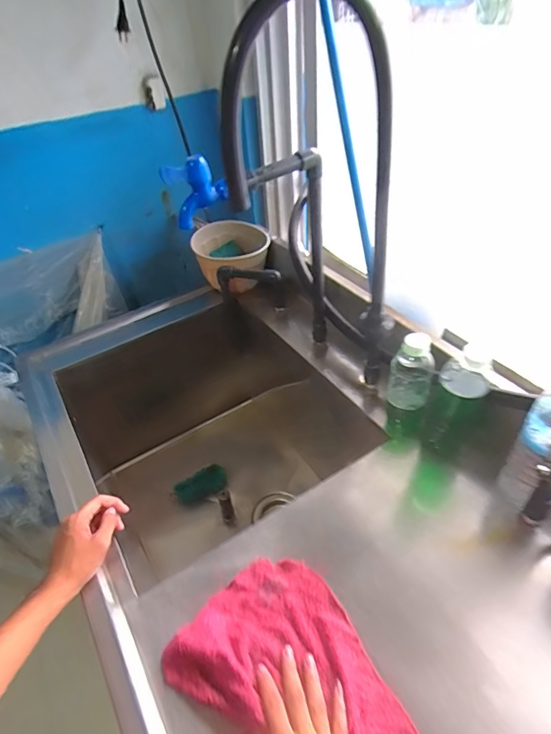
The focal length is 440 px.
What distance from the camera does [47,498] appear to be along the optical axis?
1008 mm

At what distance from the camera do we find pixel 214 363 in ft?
3.781

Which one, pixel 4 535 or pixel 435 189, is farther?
pixel 4 535

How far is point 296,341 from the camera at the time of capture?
1.028 m

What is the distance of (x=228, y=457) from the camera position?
1.164 metres

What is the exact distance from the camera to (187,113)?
36.63 inches

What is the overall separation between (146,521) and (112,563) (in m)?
0.415

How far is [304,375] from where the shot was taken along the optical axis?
123.7 cm

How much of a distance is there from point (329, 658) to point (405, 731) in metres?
0.093

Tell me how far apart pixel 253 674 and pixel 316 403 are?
780 mm

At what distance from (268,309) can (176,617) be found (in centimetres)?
67.0

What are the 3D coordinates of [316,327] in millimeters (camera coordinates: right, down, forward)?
(78, -76, 841)

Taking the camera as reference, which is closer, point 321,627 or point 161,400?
point 321,627

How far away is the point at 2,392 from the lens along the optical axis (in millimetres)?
958

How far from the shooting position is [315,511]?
0.619 metres

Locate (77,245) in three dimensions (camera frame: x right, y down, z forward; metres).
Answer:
(-0.431, -0.264, 0.958)

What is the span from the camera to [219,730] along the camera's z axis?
470mm

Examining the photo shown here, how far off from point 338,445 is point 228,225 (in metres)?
0.623

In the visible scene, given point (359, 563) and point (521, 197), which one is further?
point (521, 197)

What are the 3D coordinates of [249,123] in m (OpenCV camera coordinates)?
(-0.052, -0.489, 0.882)

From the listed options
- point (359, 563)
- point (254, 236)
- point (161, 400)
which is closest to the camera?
point (359, 563)

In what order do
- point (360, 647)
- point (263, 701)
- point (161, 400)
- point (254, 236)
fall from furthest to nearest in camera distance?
point (161, 400) → point (254, 236) → point (360, 647) → point (263, 701)

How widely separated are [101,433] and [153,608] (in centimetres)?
72.3
